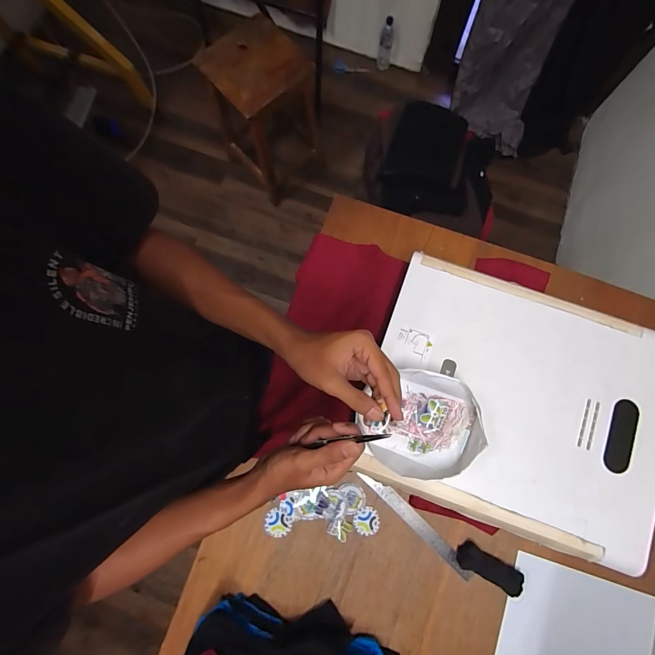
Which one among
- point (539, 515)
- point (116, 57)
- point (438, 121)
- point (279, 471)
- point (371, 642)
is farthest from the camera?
point (116, 57)

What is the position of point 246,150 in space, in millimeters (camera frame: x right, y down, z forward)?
(-363, -798, 1635)

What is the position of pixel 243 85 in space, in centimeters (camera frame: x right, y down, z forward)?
(-29.4, -85.4, 129.0)

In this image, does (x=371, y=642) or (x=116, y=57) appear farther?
(x=116, y=57)

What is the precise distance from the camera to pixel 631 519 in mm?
496

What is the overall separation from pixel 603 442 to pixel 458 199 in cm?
77.4

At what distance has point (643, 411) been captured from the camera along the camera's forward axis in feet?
1.758

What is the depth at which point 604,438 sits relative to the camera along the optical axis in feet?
1.743

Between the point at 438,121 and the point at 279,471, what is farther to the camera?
the point at 438,121

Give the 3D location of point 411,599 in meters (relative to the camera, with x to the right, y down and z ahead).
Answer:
(0.166, 0.536, 0.630)

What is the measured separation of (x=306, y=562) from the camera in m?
0.664

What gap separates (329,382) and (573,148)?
2281 mm

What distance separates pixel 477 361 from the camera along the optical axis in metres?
0.577

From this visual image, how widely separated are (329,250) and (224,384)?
1.488ft

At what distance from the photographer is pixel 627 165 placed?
5.468 ft

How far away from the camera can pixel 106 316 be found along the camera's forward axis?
0.282m

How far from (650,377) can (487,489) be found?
1.123 feet

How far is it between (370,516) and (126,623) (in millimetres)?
1358

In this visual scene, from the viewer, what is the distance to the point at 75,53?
1668 millimetres

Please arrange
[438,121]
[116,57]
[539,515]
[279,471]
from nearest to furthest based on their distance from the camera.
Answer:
[279,471]
[539,515]
[438,121]
[116,57]

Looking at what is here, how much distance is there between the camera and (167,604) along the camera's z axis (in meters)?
1.325

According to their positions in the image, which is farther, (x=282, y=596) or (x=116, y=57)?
(x=116, y=57)

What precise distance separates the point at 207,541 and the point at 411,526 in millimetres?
415
